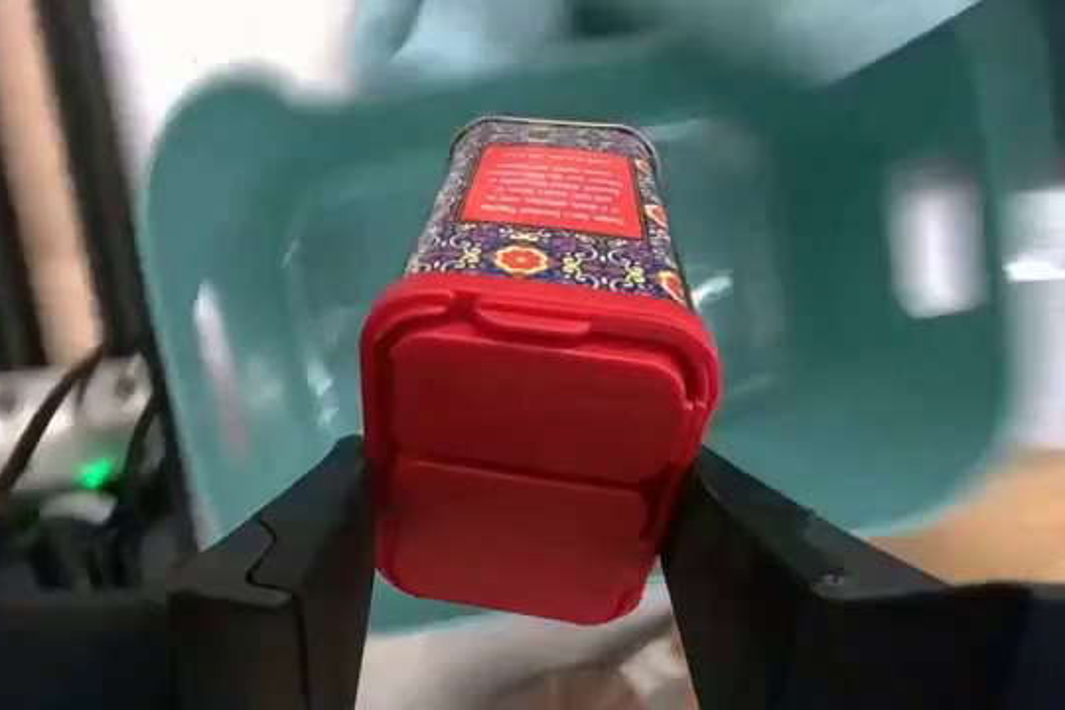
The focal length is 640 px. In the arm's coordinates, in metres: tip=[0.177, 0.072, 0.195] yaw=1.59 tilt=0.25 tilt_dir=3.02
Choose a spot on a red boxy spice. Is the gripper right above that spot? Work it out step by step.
Red boxy spice: pixel (533, 338)
Spot straight below the gripper: (512, 471)
Offset right in the picture ≈ -0.002 m
Offset up in the picture ≈ 0.025 m
Picture right, in the arm's axes = (cos(yaw), sin(yaw)) = (cos(1.59), sin(1.59)) = (-0.019, 1.000)
Picture up, in the arm's axes = (-sin(yaw), cos(yaw)) = (-1.000, -0.019)
Move = offset right × picture right + offset up × picture up = -0.002 × (-0.019, 1.000) + 0.025 × (-1.000, -0.019) = (-0.025, -0.002) m
Goal = tip + move = (0.177, 0.072) + (-0.025, -0.002) = (0.152, 0.070) m
Length of the move = √((-0.025)² + (-0.002)²) = 0.025 m
Lined up (within 0.02 m)? 0.025 ≥ 0.02, so no
